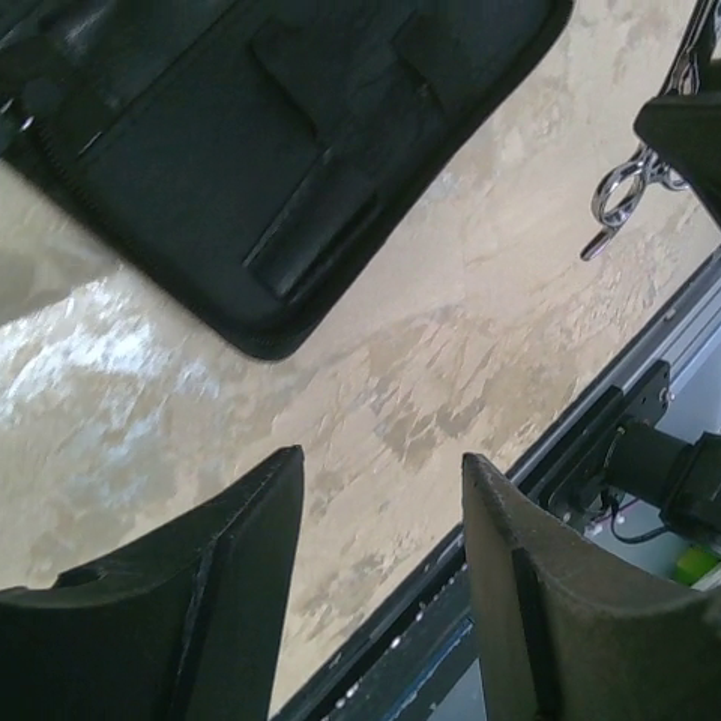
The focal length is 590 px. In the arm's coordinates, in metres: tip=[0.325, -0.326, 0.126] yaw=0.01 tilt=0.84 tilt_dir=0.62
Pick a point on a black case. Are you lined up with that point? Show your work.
Black case: at (245, 143)
Where the gripper would land if lowered straight down: (192, 344)
Offset right in the image ≈ 0.021 m
Offset up in the image ≈ 0.073 m
Image right, in the arm's axes = (cos(yaw), sin(yaw)) = (cos(0.01), sin(0.01)) = (1.000, 0.010)
Image up, in the arm's axes = (-sin(yaw), cos(yaw)) = (-0.010, 1.000)
Move = offset right × image right + offset up × image up = 0.021 × (1.000, 0.010) + 0.073 × (-0.010, 1.000) = (0.020, 0.073) m
Goal = tip + move = (0.325, -0.326) + (0.020, 0.073) = (0.345, -0.253) m
Distance to move = √(0.020² + 0.073²) = 0.076 m
Lined up (within 0.02 m)? 0.076 ≥ 0.02, so no
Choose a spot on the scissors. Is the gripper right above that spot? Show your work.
Scissors: at (679, 78)
Where the gripper would land if lowered straight down: (192, 344)
Offset right in the image ≈ 0.122 m
Offset up in the image ≈ 0.094 m
Image right, in the arm's axes = (cos(yaw), sin(yaw)) = (cos(0.01), sin(0.01)) = (1.000, 0.010)
Image up, in the arm's axes = (-sin(yaw), cos(yaw)) = (-0.010, 1.000)
Move = offset right × image right + offset up × image up = 0.122 × (1.000, 0.010) + 0.094 × (-0.010, 1.000) = (0.121, 0.095) m
Goal = tip + move = (0.325, -0.326) + (0.121, 0.095) = (0.446, -0.231) m
Distance to move = √(0.121² + 0.095²) = 0.154 m
Lined up (within 0.02 m)? 0.154 ≥ 0.02, so no
